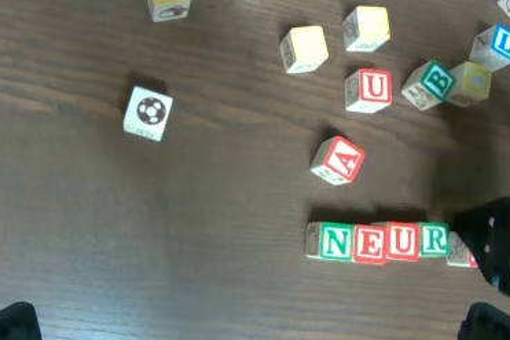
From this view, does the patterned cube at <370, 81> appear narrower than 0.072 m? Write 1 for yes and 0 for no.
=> 1
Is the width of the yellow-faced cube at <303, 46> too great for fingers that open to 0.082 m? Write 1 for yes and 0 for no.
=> 0
